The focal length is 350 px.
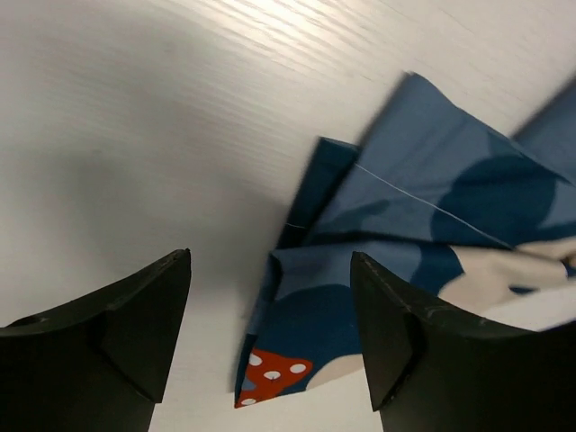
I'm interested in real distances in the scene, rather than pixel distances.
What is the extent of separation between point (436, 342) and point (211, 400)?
0.23 metres

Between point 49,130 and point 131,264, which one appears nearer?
point 49,130

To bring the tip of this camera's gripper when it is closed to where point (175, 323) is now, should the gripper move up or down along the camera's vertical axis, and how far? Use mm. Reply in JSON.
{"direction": "down", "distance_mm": 22}

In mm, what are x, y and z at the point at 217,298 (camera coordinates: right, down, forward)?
(-37, 46, 205)

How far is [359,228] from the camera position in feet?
0.63

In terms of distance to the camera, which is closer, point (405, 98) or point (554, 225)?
point (405, 98)

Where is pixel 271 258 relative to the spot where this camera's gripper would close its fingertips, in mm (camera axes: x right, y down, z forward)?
(0, 4, 36)

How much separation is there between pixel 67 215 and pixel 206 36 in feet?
0.33

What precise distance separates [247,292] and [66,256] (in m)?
0.10

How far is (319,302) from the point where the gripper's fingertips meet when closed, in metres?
0.05

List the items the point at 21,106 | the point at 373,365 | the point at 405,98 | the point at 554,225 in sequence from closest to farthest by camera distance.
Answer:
1. the point at 373,365
2. the point at 21,106
3. the point at 405,98
4. the point at 554,225

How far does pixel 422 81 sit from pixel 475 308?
157 mm

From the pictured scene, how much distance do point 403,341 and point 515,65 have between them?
17.0 centimetres

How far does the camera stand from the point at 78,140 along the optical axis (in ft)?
0.47

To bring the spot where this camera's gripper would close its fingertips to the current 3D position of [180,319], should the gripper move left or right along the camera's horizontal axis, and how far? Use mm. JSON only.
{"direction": "left", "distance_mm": 34}

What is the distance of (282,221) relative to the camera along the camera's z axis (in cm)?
18.9

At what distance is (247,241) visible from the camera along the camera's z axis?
7.47 inches

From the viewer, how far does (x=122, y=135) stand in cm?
14.8

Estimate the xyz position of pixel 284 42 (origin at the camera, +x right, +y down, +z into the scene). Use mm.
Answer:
(1, -73, 145)

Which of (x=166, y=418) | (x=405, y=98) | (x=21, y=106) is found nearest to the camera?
(x=21, y=106)

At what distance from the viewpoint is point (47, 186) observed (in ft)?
0.49

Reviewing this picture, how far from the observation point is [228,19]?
13.6 centimetres

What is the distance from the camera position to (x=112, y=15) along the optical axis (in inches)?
4.99

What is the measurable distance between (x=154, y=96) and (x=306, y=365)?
0.571ft

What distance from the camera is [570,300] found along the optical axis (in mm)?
307

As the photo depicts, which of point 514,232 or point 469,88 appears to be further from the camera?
point 514,232

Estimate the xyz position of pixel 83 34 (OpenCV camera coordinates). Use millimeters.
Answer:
(-72, -67, 127)
